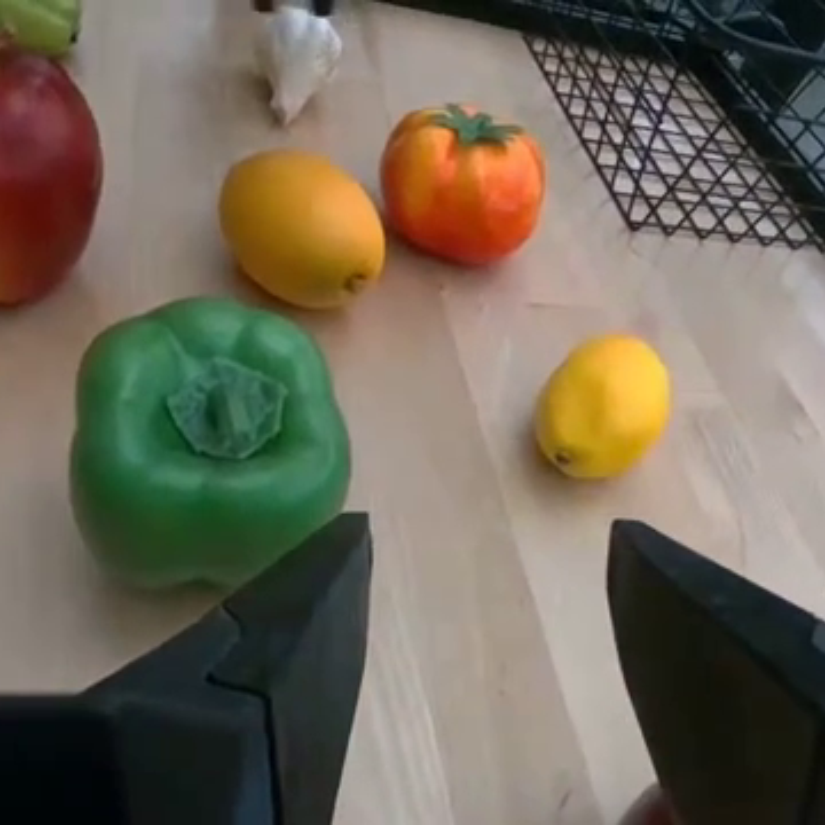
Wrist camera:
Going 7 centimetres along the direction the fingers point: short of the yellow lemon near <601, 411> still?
yes
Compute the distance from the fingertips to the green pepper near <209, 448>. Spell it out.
ten centimetres
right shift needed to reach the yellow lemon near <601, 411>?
yes
